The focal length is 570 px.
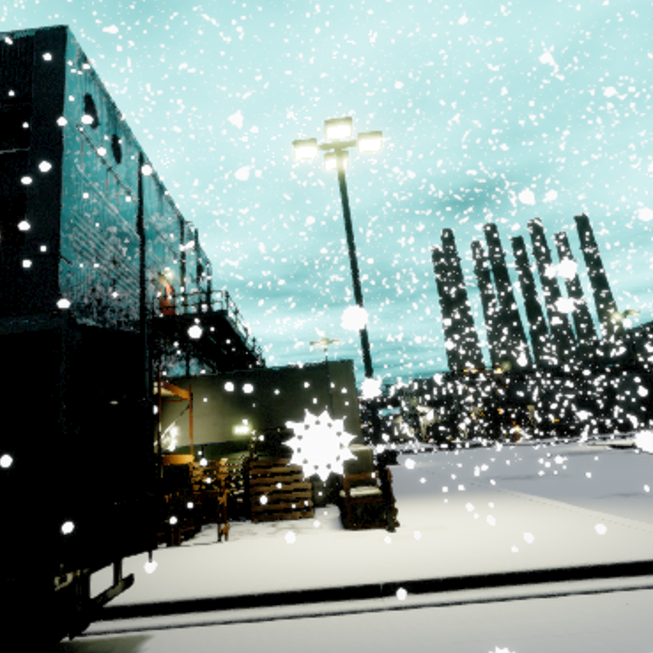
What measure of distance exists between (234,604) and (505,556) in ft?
14.6

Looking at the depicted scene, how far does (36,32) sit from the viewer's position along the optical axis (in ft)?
51.6

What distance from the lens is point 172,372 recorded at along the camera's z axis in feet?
88.6

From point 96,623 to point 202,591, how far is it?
1575 millimetres

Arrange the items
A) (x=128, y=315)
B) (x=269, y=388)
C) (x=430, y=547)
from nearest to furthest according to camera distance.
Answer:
(x=430, y=547), (x=128, y=315), (x=269, y=388)

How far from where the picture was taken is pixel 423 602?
28.1 ft

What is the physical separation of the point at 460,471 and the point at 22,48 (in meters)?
30.2

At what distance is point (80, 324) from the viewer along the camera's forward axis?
6.42 metres

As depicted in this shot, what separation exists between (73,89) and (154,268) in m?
10.1

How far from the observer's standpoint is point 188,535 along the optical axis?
51.7ft

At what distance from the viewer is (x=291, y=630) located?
7935 mm

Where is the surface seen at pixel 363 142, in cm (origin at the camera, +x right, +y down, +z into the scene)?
(95, -508, 1514)

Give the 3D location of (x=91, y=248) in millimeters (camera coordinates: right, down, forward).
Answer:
(-7612, -2519, 17355)

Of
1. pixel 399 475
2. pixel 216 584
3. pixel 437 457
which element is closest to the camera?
pixel 216 584

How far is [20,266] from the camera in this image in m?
14.6

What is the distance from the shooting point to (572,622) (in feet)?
24.7

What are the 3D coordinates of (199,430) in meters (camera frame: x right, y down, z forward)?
(-4.95, 3.85, 21.73)

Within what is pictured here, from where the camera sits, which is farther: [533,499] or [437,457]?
[437,457]

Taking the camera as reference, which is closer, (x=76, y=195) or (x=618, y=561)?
(x=618, y=561)

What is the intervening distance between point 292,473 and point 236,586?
10.0m

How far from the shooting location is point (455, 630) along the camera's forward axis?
7.50m

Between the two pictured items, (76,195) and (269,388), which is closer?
(76,195)

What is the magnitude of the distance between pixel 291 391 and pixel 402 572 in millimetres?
12906
